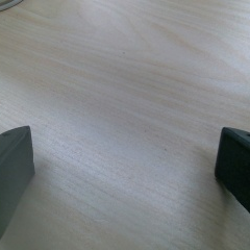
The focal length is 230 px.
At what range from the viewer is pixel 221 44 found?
147mm

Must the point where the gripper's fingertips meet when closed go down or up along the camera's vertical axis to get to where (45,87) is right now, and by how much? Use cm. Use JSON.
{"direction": "up", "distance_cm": 2.7}

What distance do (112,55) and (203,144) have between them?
7.2cm

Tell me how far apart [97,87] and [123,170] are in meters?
0.05

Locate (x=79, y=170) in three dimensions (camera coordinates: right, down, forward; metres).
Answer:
(-0.021, 0.020, 0.101)

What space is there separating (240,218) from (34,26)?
0.16 m

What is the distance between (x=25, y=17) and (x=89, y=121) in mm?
94

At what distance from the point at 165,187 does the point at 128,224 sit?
2.3cm

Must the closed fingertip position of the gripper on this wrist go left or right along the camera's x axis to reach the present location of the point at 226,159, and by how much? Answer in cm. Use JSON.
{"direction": "right", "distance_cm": 3.8}

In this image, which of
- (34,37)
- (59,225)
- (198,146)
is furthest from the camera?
(34,37)

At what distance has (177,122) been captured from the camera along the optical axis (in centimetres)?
11.7

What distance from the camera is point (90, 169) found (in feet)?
0.33

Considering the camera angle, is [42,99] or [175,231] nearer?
[175,231]

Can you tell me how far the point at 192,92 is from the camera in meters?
0.13

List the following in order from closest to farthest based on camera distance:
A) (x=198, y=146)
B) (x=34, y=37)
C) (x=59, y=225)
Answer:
(x=59, y=225), (x=198, y=146), (x=34, y=37)

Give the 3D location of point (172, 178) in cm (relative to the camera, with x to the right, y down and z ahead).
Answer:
(2.1, 2.4, 10.3)

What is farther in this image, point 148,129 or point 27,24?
point 27,24

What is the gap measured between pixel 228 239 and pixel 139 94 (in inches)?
3.01

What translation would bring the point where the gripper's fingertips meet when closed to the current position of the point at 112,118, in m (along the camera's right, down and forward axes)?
(-0.005, -0.010, 0.002)

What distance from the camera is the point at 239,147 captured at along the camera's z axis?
0.08 metres

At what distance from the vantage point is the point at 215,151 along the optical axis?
11.1 cm

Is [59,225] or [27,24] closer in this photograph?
[59,225]

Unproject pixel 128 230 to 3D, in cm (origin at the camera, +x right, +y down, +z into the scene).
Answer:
(0.1, 4.2, 9.1)

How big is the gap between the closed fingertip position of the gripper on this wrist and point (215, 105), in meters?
0.05

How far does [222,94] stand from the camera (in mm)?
128

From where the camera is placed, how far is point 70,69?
128 millimetres

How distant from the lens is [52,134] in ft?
0.35
